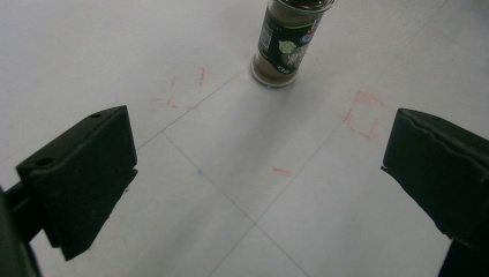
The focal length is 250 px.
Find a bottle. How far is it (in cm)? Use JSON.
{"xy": [292, 15], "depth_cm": 15.9}
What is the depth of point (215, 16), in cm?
24.7
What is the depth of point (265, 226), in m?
0.16
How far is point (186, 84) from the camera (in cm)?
20.4
